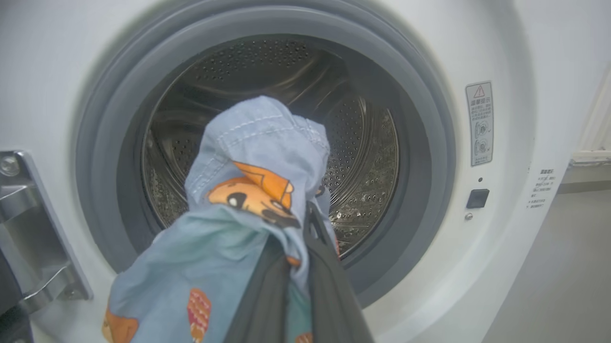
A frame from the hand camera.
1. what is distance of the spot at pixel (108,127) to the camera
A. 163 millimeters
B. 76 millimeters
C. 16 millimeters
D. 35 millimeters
A
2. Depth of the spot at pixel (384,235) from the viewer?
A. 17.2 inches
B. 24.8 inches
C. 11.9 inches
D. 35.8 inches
C
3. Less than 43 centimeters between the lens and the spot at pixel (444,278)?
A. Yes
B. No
A
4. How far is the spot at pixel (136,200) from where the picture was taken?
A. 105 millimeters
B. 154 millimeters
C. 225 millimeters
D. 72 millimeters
C
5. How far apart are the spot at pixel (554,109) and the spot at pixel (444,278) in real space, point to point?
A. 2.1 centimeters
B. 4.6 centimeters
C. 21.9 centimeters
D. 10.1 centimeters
C
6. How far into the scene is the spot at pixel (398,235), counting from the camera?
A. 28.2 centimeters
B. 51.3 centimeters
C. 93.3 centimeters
A
